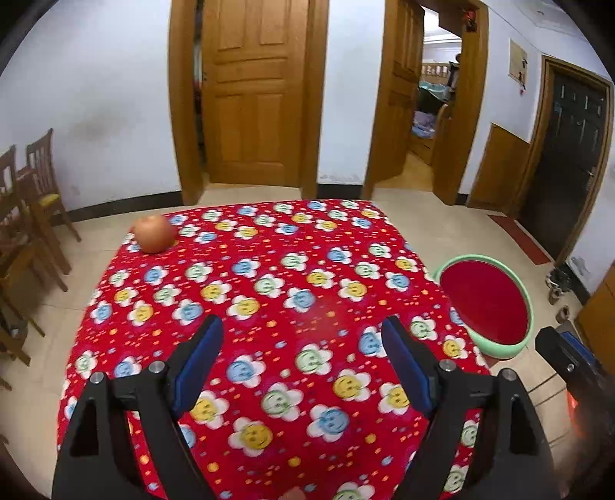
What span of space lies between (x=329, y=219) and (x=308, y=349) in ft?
0.91

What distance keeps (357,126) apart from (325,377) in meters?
1.54

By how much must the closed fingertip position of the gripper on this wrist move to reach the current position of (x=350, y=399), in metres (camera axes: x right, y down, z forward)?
(0.046, 0.108, 0.068)

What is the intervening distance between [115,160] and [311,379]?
6.234 ft

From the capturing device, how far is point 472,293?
1.483 ft

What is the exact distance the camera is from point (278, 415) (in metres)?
0.18

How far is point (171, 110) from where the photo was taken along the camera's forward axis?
1.11 metres

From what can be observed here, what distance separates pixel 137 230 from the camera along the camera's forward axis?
0.32 metres

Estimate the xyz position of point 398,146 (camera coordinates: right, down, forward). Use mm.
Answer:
(926, -1060, 2011)

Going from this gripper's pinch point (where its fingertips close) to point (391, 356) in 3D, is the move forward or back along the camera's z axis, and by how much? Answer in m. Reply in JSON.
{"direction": "back", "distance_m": 0.033}

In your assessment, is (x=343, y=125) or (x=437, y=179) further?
(x=437, y=179)

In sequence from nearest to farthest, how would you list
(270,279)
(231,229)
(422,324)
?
(422,324) → (270,279) → (231,229)

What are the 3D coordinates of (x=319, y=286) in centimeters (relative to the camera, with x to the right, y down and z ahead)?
(2.1, 4.3, 31.7)

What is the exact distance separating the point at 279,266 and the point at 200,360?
26.2 cm

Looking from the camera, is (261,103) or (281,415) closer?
(281,415)

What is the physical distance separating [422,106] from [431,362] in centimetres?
448.0

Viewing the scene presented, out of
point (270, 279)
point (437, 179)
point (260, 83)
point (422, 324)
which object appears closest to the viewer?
point (422, 324)

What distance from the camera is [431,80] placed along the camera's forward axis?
261.2cm

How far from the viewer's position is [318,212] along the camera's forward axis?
1.544 feet

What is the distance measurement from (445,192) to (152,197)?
2.50 m

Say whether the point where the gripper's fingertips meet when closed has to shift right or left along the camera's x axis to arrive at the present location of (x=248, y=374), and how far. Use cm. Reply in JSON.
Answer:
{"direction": "left", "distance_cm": 5.7}

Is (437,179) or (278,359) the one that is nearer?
(278,359)

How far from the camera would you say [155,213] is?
4.890 feet

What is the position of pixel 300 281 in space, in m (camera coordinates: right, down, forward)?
(-0.005, 0.037, 0.322)

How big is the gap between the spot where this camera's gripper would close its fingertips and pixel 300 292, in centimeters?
17.6

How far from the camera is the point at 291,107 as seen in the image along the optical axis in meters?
1.42

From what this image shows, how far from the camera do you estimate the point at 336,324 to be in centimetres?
27.2
